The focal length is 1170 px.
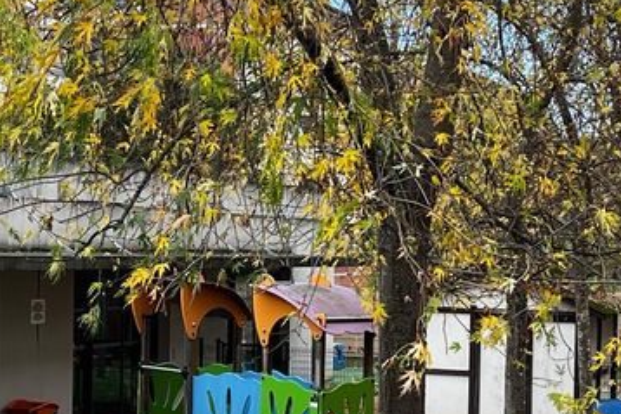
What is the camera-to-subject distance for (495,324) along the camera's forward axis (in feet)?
24.3

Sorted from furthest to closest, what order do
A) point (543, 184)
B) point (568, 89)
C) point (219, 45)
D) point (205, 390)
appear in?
point (205, 390), point (568, 89), point (543, 184), point (219, 45)

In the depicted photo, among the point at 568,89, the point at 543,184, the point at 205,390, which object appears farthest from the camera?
the point at 205,390

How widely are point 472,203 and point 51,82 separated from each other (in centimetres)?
311

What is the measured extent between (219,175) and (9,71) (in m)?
1.54

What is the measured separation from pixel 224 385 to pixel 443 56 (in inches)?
327

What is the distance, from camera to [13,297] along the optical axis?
18.1m

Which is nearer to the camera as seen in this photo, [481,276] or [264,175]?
[264,175]

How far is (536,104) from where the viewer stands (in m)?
8.66

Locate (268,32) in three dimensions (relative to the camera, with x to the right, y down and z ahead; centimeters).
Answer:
(-22, -90, 604)

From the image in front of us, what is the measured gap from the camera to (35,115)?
5725 mm

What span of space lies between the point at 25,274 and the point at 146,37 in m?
13.5

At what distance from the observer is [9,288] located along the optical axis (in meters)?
18.0

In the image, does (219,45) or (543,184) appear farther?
(543,184)

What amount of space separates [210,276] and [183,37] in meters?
13.8

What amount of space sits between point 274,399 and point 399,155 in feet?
29.2

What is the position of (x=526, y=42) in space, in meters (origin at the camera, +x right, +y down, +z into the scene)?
(1.94, -1.48, 10.75)

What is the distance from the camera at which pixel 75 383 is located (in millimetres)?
20300

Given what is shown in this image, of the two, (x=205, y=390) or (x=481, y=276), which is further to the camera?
(x=205, y=390)

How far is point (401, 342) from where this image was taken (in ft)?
25.1

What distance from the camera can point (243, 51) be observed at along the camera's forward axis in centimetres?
550

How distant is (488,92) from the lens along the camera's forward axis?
839 centimetres

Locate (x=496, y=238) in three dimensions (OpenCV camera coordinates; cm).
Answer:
(124, 21, 790)
